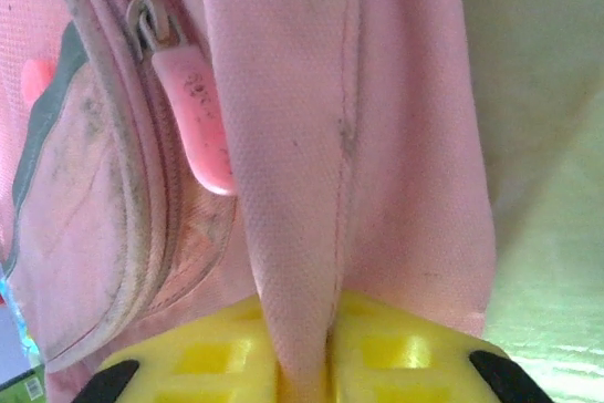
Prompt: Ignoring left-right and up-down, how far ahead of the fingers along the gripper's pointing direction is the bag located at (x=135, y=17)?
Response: The bag located at (x=135, y=17) lies ahead of the gripper tips, along the gripper axis, by 3.2 cm.

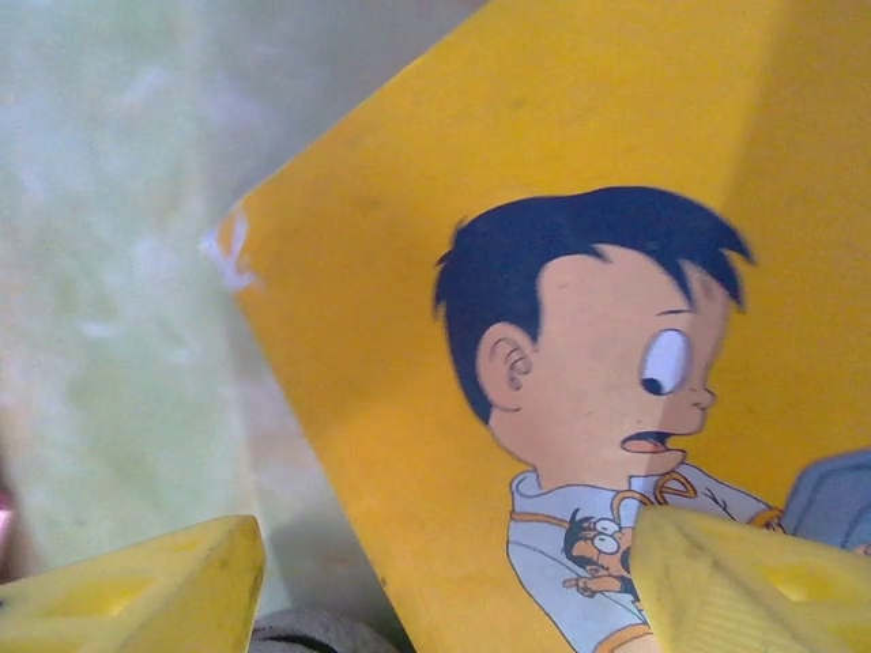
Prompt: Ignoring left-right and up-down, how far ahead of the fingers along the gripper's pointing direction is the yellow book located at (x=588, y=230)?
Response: The yellow book located at (x=588, y=230) lies ahead of the gripper tips, along the gripper axis, by 1.8 cm.

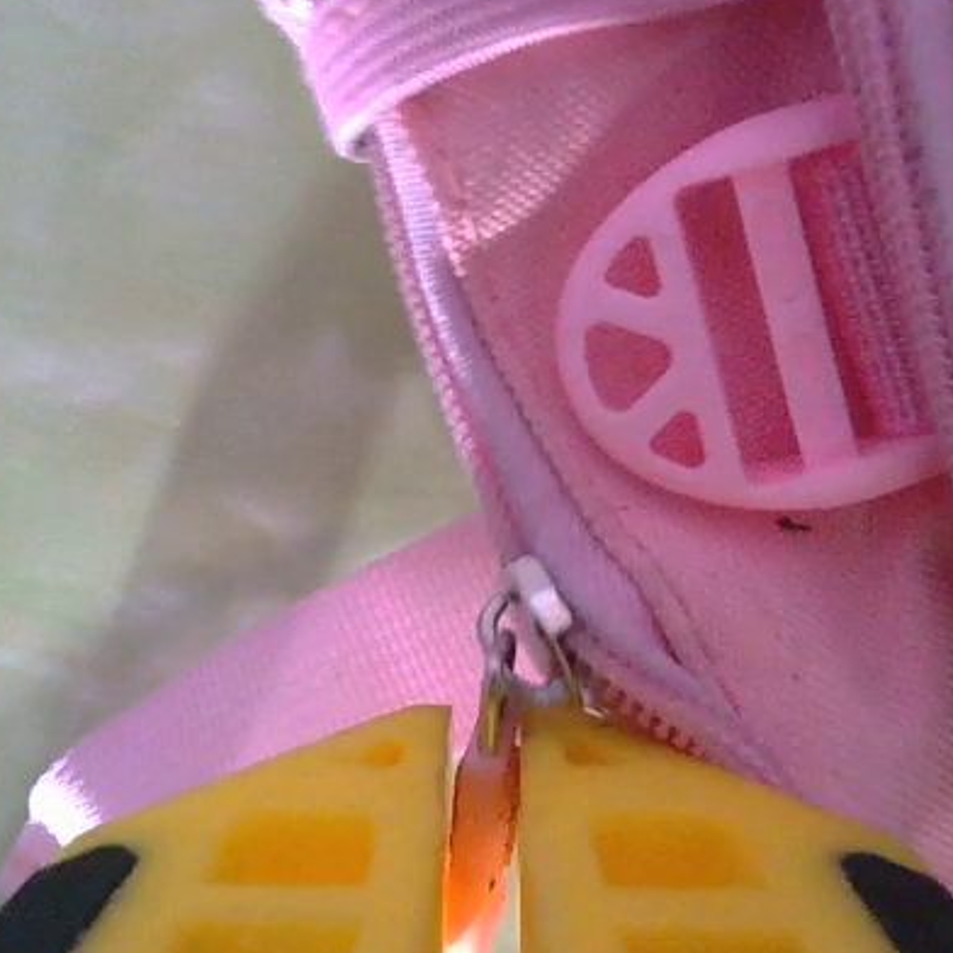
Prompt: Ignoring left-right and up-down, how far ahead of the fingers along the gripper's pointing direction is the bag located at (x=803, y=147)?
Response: The bag located at (x=803, y=147) lies ahead of the gripper tips, along the gripper axis, by 2.0 cm.

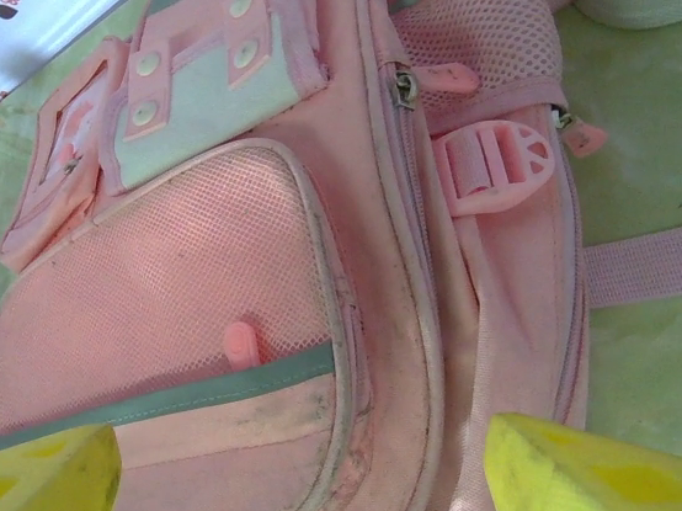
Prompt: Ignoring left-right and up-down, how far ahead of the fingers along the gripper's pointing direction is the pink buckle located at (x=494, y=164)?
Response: The pink buckle located at (x=494, y=164) lies ahead of the gripper tips, along the gripper axis, by 9.0 cm.

